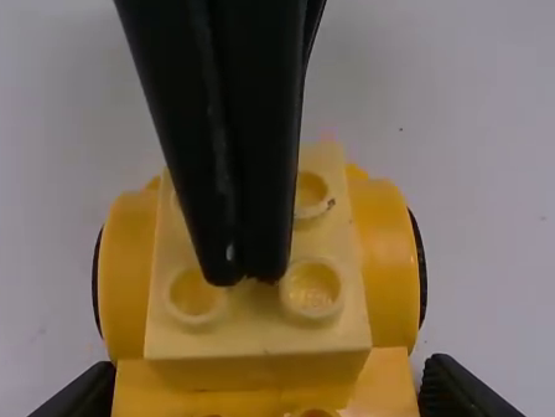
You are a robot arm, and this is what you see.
Lining up with the pale yellow studded brick at <258, 325> — what's the left/right and up/down move for the gripper?
left 2 millimetres; up 29 millimetres
Camera distance of the pale yellow studded brick at <258, 325>?
67 millimetres
